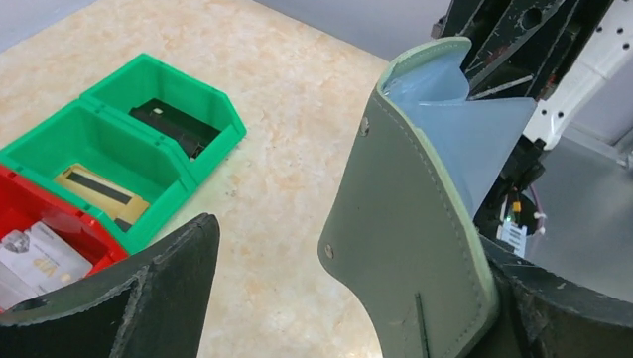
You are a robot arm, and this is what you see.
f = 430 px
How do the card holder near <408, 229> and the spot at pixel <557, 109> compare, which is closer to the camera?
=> The card holder near <408, 229>
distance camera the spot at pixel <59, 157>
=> Approximately 53.8 cm
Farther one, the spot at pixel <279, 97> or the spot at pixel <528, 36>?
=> The spot at pixel <279, 97>
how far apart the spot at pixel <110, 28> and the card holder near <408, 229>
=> Approximately 78.8 cm
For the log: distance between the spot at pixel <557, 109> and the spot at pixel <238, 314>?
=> Approximately 46.2 cm
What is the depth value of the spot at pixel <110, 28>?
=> Approximately 75.0 cm
